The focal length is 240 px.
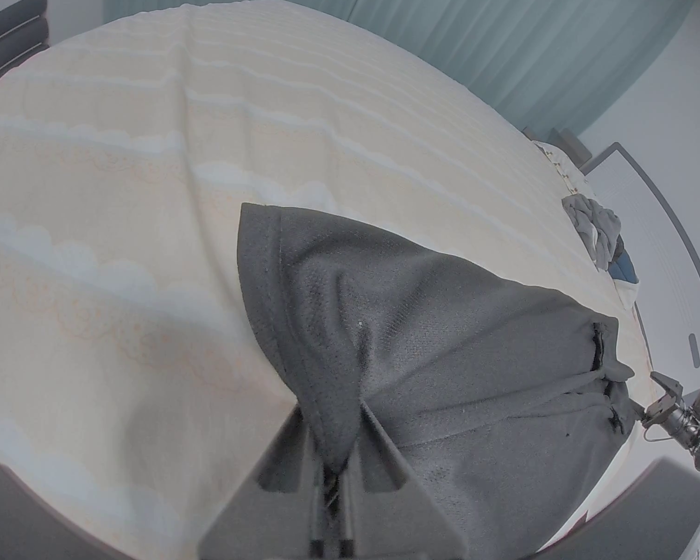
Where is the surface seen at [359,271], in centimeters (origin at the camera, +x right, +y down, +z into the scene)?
(0.6, -0.5, 13.6)

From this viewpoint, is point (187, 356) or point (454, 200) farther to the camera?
point (454, 200)

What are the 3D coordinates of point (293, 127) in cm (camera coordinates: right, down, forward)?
(-3.9, -11.0, 15.2)

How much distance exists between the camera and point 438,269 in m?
0.159

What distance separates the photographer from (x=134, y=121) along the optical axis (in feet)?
0.316

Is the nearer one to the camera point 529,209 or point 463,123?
point 529,209

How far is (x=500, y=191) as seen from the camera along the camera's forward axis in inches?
11.48

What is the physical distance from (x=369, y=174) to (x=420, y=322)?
0.349ft

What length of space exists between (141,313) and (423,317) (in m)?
0.140

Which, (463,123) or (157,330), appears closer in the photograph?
(157,330)

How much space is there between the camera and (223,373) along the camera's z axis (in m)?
0.073

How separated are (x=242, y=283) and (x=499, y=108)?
6.080ft

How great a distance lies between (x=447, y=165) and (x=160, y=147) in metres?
0.262

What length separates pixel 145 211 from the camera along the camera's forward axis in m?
0.083

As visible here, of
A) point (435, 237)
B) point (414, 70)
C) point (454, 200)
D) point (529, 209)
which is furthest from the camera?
point (414, 70)

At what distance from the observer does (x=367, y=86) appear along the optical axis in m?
0.266

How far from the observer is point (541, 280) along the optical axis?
0.757 feet

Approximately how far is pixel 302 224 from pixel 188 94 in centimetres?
14.0

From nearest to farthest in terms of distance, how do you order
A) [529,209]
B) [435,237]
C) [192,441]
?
[192,441] < [435,237] < [529,209]

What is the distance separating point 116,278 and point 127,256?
0.010 meters

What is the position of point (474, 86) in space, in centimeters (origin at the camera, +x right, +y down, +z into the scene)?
(75.7, -113.0, 109.8)

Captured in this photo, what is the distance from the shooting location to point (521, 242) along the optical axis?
247 millimetres

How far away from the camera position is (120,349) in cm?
5.8
